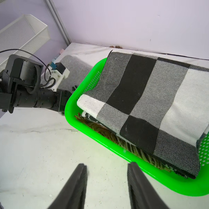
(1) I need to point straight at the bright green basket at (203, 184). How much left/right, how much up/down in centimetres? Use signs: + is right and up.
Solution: (+16.2, -11.4)
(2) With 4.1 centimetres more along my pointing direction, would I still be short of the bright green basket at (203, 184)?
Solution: Yes
